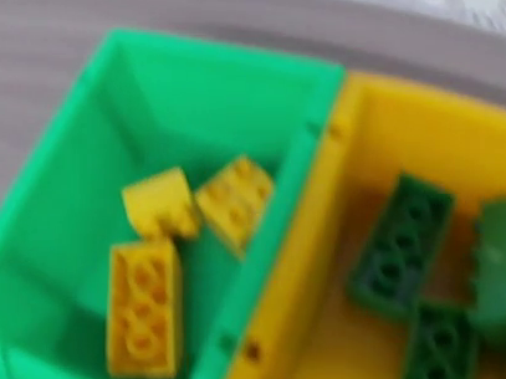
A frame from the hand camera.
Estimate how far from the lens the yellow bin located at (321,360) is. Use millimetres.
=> 230 mm
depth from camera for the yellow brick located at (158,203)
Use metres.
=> 0.250 m
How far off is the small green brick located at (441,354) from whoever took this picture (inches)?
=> 7.8 in
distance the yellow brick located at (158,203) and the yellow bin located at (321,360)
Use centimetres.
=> 10.7 cm
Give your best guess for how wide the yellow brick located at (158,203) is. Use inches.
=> 1.3 in
